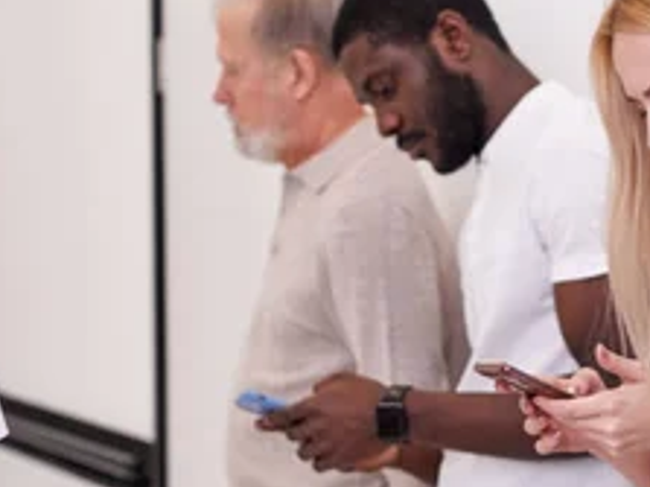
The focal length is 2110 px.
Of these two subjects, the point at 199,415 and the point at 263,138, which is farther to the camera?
the point at 199,415

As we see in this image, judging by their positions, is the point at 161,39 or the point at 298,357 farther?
the point at 161,39

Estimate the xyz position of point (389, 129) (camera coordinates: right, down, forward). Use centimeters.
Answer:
(9, -15, 284)

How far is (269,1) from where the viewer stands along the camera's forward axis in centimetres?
329

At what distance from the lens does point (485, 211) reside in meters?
2.75

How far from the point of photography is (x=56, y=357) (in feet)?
17.8

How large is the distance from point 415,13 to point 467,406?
1.76 feet

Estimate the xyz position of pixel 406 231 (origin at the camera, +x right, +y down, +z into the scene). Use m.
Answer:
(0.12, -0.02, 3.03)

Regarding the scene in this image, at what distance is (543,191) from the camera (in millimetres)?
2645

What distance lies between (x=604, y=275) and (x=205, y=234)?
1.85 meters

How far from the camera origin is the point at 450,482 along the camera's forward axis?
111 inches

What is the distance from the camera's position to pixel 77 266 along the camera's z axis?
17.2 feet

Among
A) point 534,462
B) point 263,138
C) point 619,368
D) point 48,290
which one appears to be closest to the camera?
point 619,368

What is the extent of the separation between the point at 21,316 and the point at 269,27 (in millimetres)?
2625

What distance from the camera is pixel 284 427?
2874 millimetres

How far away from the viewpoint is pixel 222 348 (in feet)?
13.9

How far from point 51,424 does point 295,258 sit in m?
2.42

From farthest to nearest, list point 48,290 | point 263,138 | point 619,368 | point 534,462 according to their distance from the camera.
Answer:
1. point 48,290
2. point 263,138
3. point 534,462
4. point 619,368

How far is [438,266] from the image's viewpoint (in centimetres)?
307

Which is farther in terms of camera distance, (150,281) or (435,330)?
(150,281)

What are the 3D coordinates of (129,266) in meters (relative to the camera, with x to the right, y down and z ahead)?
(-0.45, 0.05, 4.83)

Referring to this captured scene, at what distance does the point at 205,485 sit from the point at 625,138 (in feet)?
7.19

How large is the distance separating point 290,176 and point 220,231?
994 millimetres
